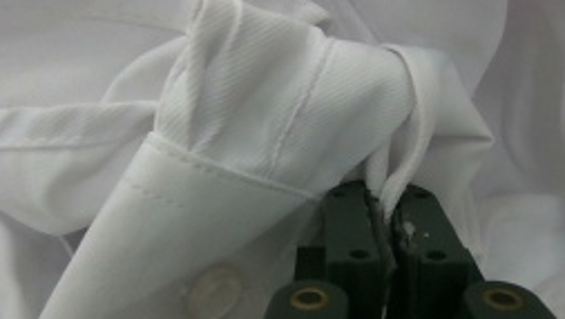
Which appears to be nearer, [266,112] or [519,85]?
[266,112]

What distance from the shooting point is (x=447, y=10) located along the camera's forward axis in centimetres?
12.3

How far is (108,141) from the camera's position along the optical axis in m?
0.126

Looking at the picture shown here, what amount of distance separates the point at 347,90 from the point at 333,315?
0.048 metres

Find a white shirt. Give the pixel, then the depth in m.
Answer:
(233, 90), 0.095 m

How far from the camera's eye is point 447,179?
123mm

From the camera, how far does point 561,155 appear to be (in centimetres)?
13.7

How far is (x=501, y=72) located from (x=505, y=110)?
1.2 centimetres

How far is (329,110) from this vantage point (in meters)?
0.098

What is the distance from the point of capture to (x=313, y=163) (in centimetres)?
10.3

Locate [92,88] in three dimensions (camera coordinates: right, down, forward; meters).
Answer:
(-0.052, -0.019, 0.141)

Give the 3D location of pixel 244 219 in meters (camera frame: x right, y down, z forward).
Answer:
(-0.007, 0.012, 0.099)

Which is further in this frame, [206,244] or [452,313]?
[206,244]

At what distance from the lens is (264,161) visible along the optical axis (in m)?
0.097

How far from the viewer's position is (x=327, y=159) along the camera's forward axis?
0.340 feet

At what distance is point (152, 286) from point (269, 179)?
31 mm

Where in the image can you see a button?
(213, 293)

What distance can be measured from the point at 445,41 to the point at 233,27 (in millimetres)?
64

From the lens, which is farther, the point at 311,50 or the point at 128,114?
the point at 128,114
